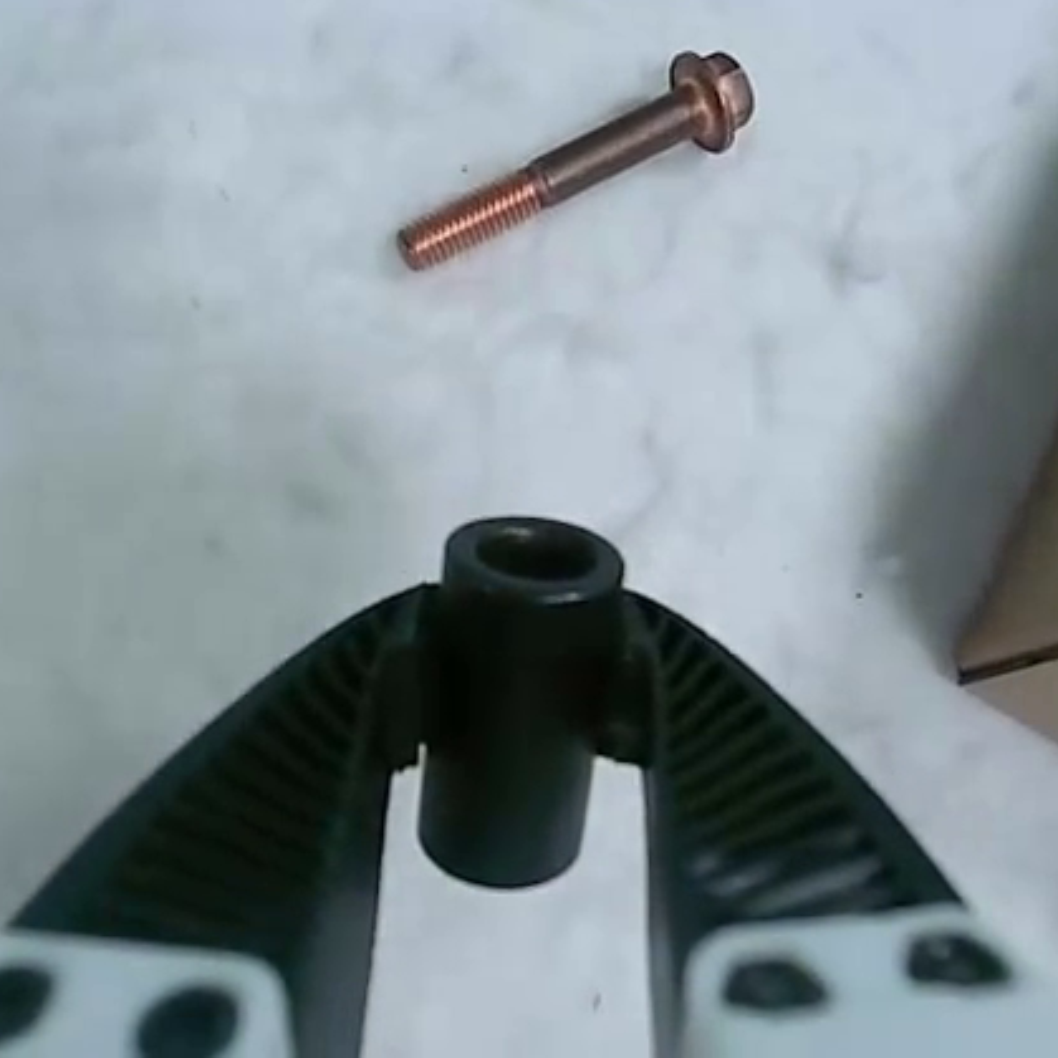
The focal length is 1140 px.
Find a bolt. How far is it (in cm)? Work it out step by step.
Position in the image: (705, 104)
Edge pixels: (468, 248), (746, 74)
Size in the image = √((746 − 468)² + (248 − 74)²) = 328 px
Real size ≈ 6.4 cm
Depth = focal length × real size ÷ size in the image = 1140 × 6.4 ÷ 328 = 22.2 cm
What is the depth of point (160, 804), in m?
0.092
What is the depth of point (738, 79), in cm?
22.0
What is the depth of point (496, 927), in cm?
18.0
